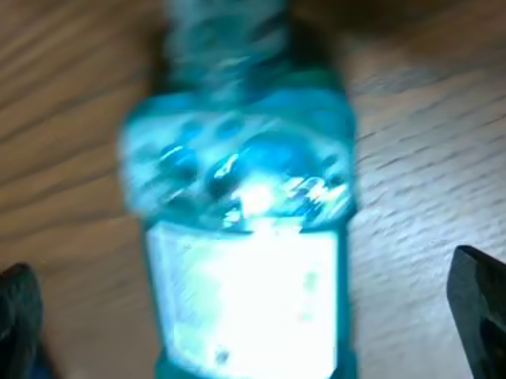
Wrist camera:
Along the tool axis, the bottle seen at (238, 185) sits beyond the tool tip by 0.023 m.
Centering the claw on the bottle seen at (238, 185) means moving it 0.001 m right and 0.014 m up.
